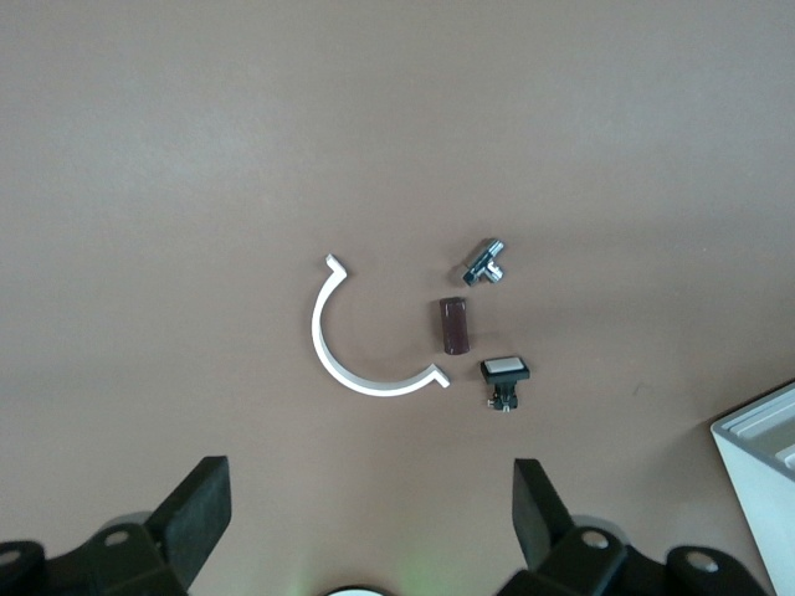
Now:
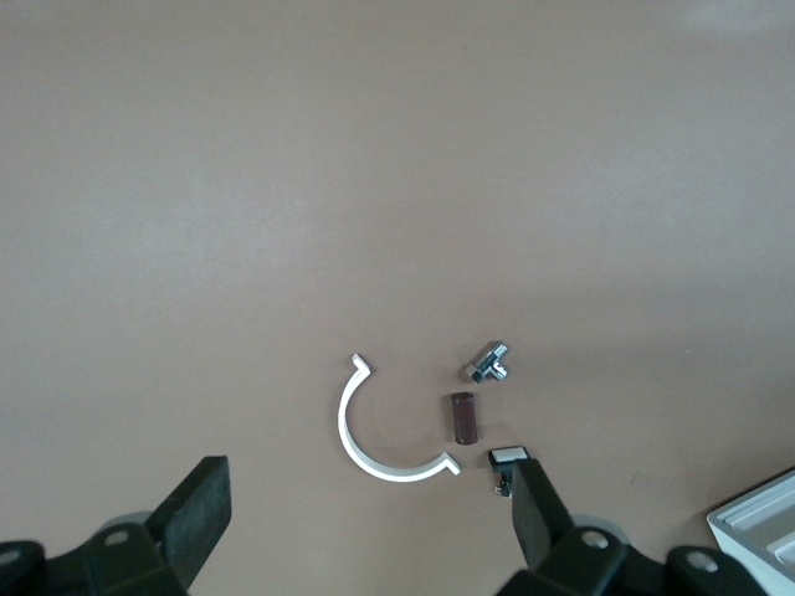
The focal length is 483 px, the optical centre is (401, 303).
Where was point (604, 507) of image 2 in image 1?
[603, 418]
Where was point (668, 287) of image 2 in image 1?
[689, 174]
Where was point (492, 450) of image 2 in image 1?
[485, 360]
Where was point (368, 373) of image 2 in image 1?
[344, 276]
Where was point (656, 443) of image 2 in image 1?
[663, 351]
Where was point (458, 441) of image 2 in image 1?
[448, 351]
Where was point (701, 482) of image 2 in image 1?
[707, 391]
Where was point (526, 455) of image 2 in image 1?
[522, 365]
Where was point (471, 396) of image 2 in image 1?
[462, 301]
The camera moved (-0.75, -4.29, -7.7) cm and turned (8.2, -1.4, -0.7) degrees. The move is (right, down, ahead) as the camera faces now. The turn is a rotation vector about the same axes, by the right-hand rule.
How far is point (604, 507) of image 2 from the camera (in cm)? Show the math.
Same point in image 1: (603, 418)
Lens distortion: small
Corrected for the turn = (603, 418) rotated by (-8.2, 1.4, 0.7) degrees = (625, 499)
Shift in x = 625 - 604 = 21 px
Pixels from centre = 625 - 401 = 224 px
Depth = (focal length × move right - pixels from centre × move ahead) / shift = (483 × (-0.75) - 224 × (-7.7)) / 21 = (-362.25 - (-1724.8)) / 21 = 1362.55 / 21 = 64.9 cm
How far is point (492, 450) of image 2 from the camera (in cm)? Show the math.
Same point in image 1: (485, 360)
Lens distortion: small
Corrected for the turn = (485, 360) rotated by (-8.2, 1.4, 0.7) degrees = (499, 433)
Shift in y = 433 - 450 = -17 px
Pixels from centre = 433 - 303 = 130 px
Depth = (focal length × move down - pixels from centre × move ahead) / shift = (483 × (-4.29) - 130 × (-7.7)) / (-17) = (-2072.07 - (-1001)) / (-17) = -1071.07 / (-17) = 63.0 cm
